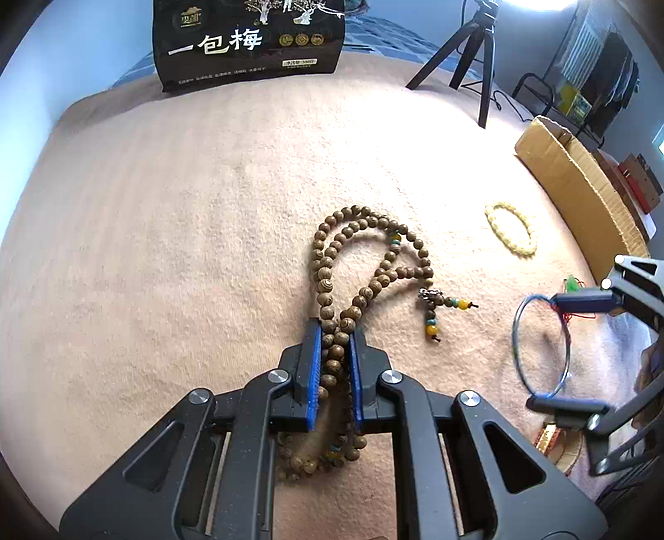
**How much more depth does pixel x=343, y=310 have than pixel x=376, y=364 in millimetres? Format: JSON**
{"result_mm": 42}

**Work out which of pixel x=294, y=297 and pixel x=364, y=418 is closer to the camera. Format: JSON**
{"result": "pixel x=364, y=418"}

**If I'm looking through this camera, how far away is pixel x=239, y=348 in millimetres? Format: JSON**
{"result_mm": 112}

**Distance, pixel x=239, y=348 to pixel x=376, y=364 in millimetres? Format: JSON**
{"result_mm": 66}

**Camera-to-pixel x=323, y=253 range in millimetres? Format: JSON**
{"result_mm": 140}

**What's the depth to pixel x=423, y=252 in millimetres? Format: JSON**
{"result_mm": 146}

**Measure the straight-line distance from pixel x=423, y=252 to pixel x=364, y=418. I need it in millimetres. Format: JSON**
{"result_mm": 106}

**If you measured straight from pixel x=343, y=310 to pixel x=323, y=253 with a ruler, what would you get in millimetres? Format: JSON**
{"result_mm": 33}

